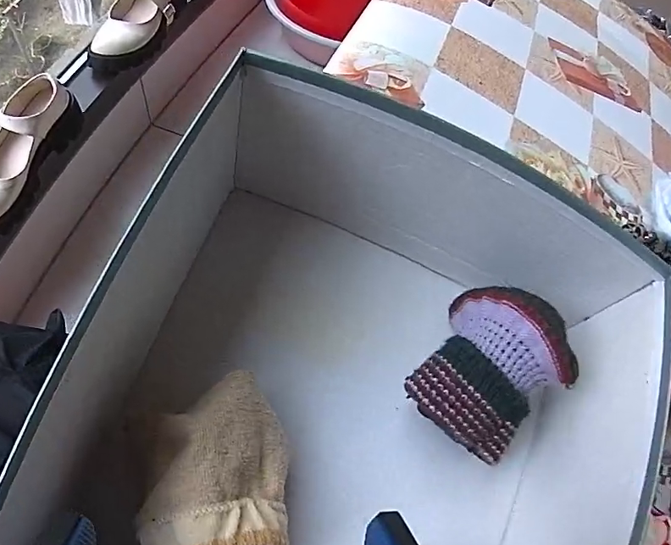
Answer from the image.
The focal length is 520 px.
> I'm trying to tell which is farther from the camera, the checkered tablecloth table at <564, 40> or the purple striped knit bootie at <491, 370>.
The checkered tablecloth table, by depth.
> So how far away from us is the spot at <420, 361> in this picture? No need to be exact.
The depth is 27 cm.
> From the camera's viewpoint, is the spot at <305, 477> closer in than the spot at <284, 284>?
yes
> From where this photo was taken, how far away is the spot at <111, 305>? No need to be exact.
It's roughly 17 cm from the lens.
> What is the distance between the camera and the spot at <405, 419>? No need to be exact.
Close to 25 cm.
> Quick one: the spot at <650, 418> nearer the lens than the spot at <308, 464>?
yes
